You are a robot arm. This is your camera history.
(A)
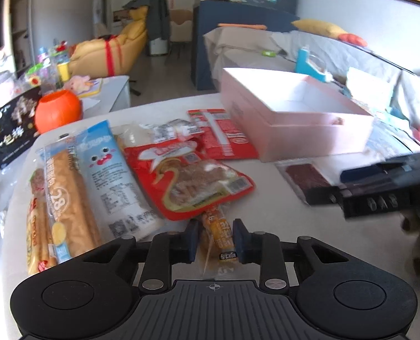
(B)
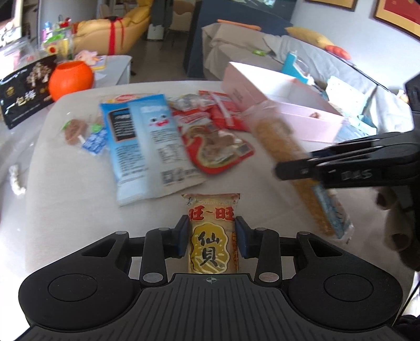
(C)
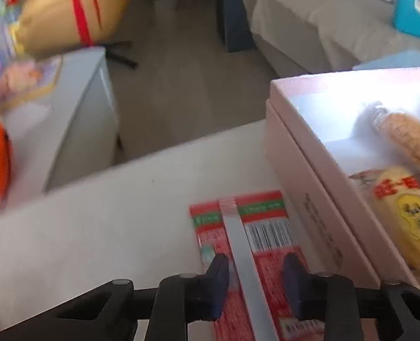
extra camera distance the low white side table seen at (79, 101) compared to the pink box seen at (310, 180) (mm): 480
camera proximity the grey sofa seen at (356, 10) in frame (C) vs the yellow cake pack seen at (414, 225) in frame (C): yellow cake pack
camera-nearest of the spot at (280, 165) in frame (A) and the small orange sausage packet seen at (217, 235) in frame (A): small orange sausage packet seen at (217, 235) in frame (A)
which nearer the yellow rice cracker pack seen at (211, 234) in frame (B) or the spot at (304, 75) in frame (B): yellow rice cracker pack seen at (211, 234) in frame (B)
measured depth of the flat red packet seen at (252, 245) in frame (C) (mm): 174
